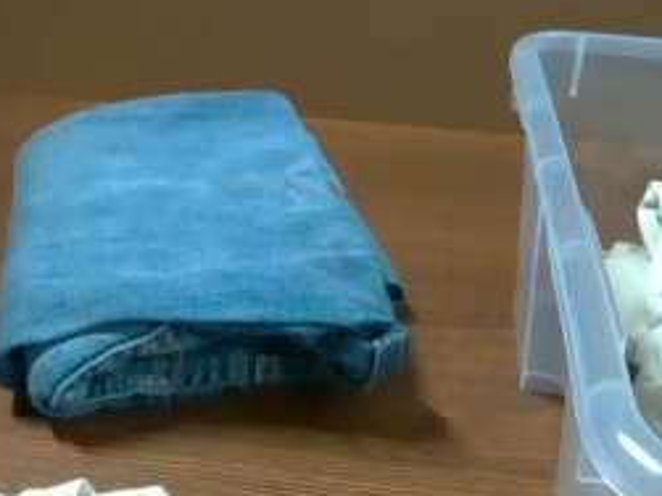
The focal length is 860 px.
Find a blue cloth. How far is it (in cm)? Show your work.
Pixel: (199, 273)
Endpoints: (3, 269), (364, 229)
Size in pixels = sqrt((364 - 3)^2 + (269 - 229)^2) = 363 px
Physical size: about 16.3 cm
Depth = focal length * physical size / size in pixels = 860 * 16.3 / 363 = 38.6 cm
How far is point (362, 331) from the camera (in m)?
0.334
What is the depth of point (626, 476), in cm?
16.1
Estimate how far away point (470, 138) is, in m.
0.605
